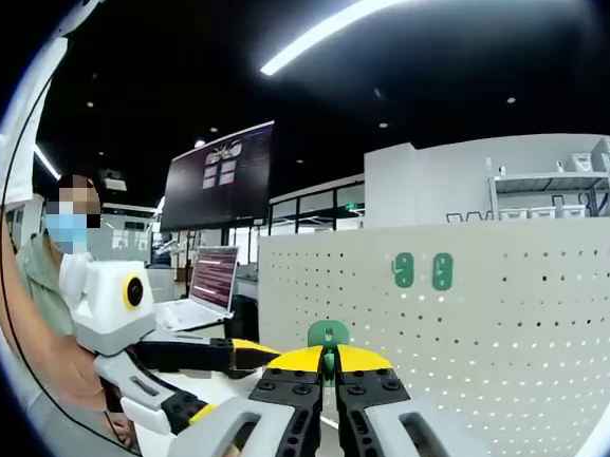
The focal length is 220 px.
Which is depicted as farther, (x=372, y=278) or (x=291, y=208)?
(x=291, y=208)

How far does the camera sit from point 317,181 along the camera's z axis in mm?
4243

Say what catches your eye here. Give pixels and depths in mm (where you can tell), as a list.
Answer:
- small green plastic hook assembly (328, 336): 122 mm
- curved white perforated mounting plate (524, 330)

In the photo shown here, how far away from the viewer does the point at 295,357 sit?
84 mm

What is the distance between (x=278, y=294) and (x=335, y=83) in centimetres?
224.0

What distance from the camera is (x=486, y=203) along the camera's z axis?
190.3 cm

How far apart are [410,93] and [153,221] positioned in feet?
18.632

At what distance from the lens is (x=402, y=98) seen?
6.396 ft

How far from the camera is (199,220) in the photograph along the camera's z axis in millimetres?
765

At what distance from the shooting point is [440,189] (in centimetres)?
235.5

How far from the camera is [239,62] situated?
5.400 ft

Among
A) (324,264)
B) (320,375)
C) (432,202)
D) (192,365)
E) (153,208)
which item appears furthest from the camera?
(153,208)

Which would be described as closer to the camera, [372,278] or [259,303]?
[372,278]

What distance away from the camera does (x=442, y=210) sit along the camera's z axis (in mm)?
2309

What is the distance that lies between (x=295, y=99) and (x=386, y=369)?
264.2cm

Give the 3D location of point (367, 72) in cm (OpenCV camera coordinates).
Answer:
(55.2, -152.4, 171.1)

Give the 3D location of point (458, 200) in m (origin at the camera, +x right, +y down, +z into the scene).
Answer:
(1.786, -0.367, 2.174)

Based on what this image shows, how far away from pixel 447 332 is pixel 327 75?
2328 millimetres
